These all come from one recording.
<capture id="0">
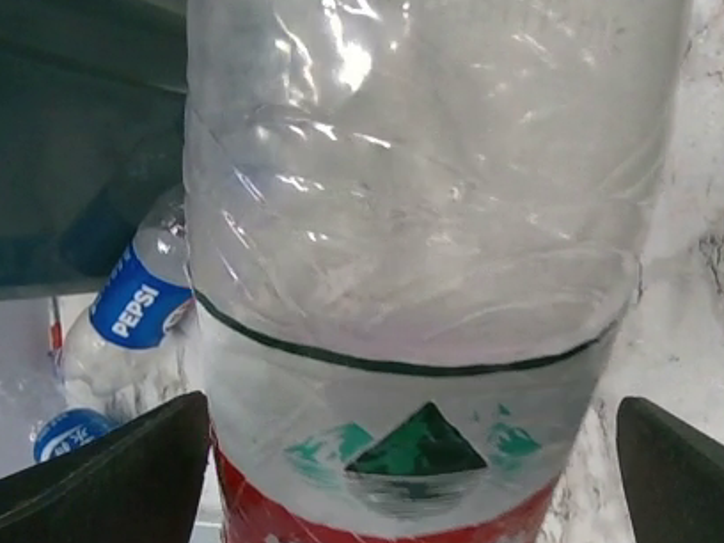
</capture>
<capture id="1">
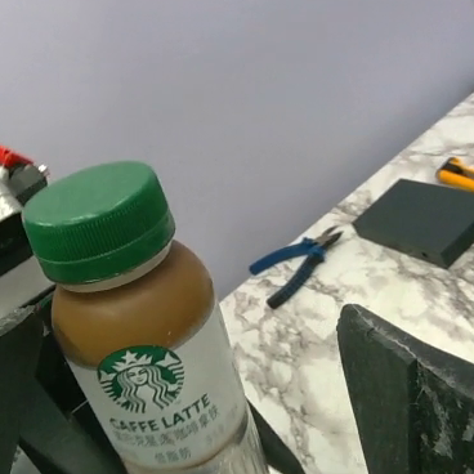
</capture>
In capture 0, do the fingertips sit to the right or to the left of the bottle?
right
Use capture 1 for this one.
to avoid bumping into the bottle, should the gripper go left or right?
right
